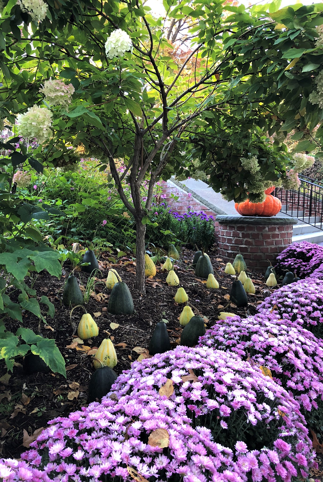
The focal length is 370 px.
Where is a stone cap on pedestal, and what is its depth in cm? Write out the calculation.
Pixel: (255, 219)
Opposite edges: (216, 218), (297, 221)
Span in the image = √((297 − 216)² + (221 − 218)²) = 81 px
Actual span ≈ 103.0 cm
Distance from the camera = focal length × actual span / span in the image = 370 × 103.0 / 81 = 470.5 cm
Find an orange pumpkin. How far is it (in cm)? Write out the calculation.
Pixel: (260, 207)
Opposite edges: (236, 209), (281, 205)
Span in the image = √((281 − 236)² + (209 − 205)²) = 45 px
Actual span ≈ 59.8 cm
Distance from the camera = focal length × actual span / span in the image = 370 × 59.8 / 45 = 491.7 cm
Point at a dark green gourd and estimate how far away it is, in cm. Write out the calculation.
Pixel: (101, 383)
Opposite edges: (89, 402), (110, 368)
Span in the image = √((110 − 89)² + (402 − 368)²) = 40 px
Actual span ≈ 23.3 cm
Distance from the camera = focal length × actual span / span in the image = 370 × 23.3 / 40 = 215.5 cm
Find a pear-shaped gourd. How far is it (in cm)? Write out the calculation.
Pixel: (159, 339)
Opposite edges: (155, 354), (163, 321)
Span in the image = √((163 − 155)² + (354 − 321)²) = 34 px
Actual span ≈ 22.5 cm
Distance from the camera = focal length × actual span / span in the image = 370 × 22.5 / 34 = 244.9 cm
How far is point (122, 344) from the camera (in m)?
2.528
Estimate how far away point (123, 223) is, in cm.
477.3
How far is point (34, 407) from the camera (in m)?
2.110
